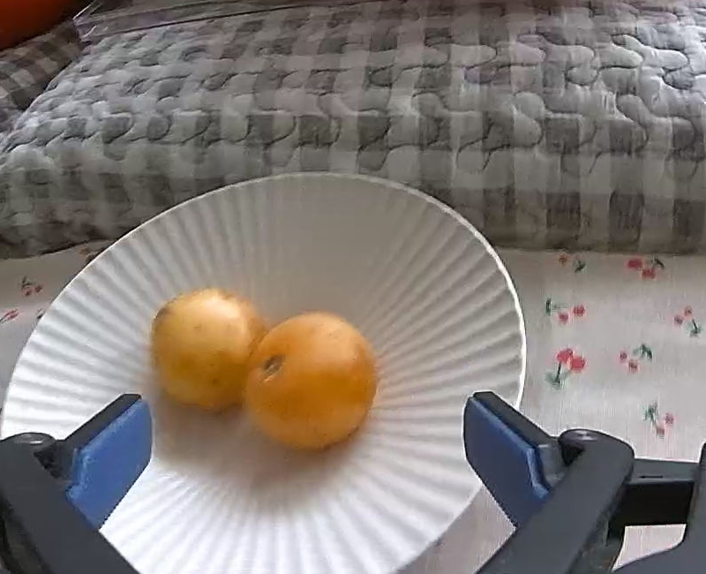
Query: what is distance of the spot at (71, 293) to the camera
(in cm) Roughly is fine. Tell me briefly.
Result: Looks like 29 cm.
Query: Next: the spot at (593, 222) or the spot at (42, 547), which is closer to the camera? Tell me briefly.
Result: The spot at (42, 547) is nearer the lens.
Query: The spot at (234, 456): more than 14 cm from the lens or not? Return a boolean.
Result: True
